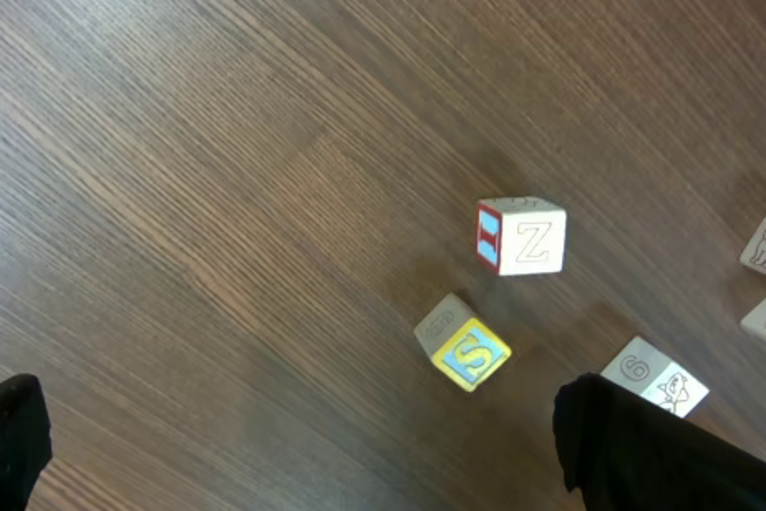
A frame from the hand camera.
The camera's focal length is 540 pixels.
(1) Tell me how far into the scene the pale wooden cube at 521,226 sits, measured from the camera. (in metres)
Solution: 0.243 m
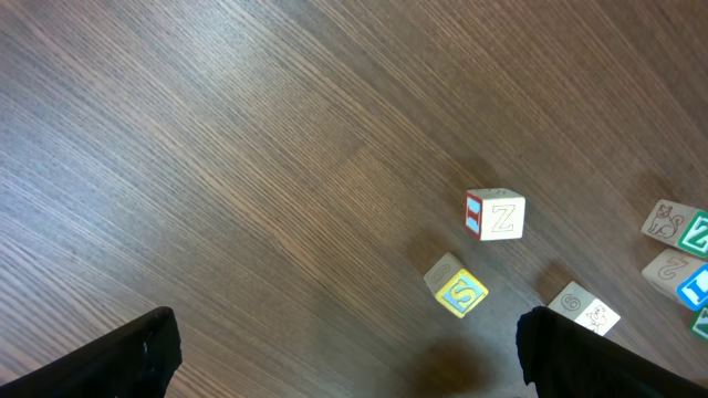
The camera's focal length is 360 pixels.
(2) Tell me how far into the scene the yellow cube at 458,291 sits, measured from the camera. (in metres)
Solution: 0.254 m
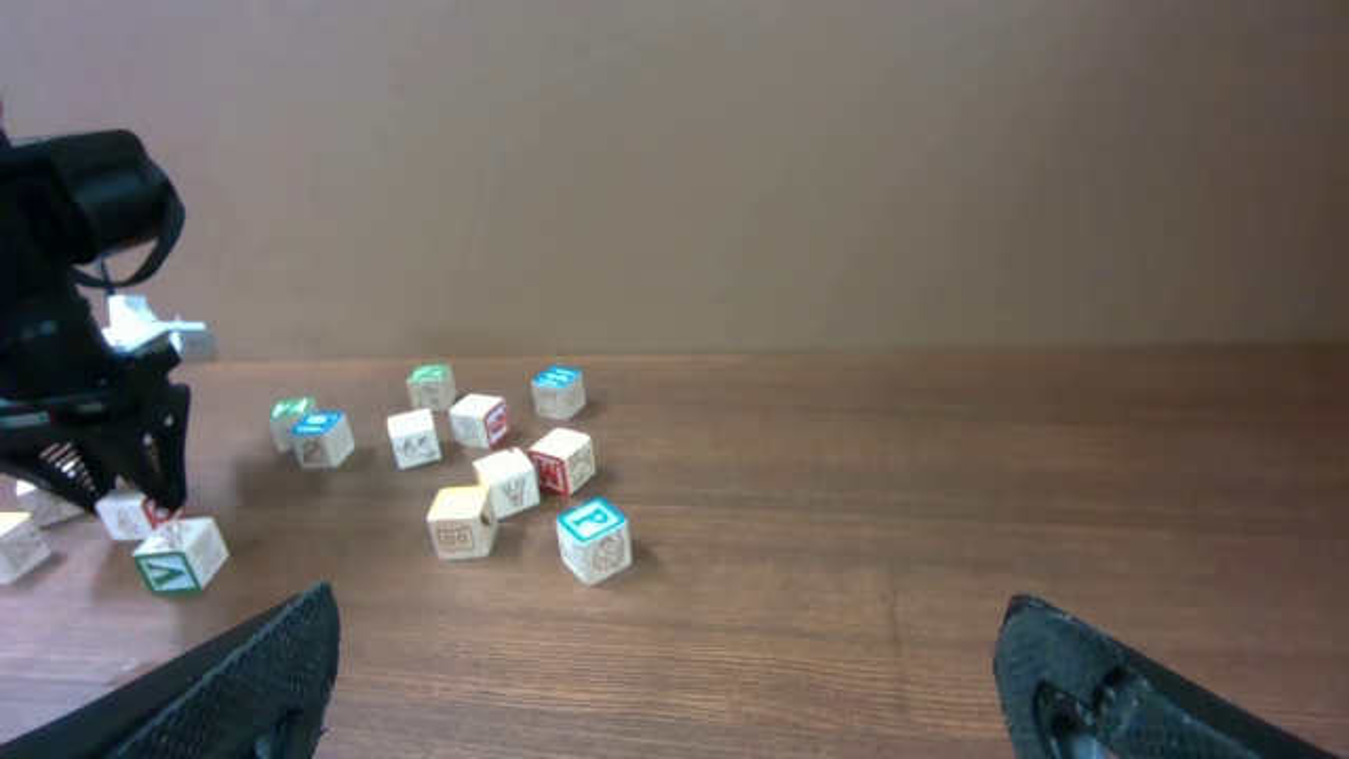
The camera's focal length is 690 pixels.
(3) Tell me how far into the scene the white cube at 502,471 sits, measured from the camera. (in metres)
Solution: 0.424 m
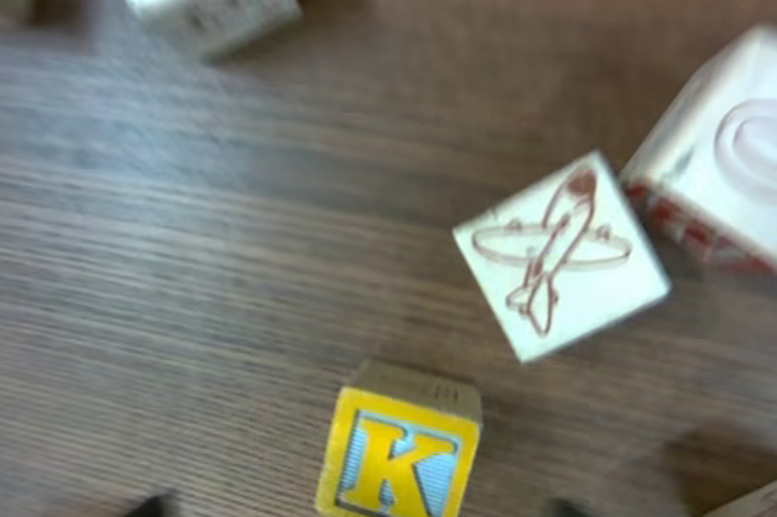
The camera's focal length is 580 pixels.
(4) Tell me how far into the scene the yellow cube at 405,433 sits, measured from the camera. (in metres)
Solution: 0.117 m
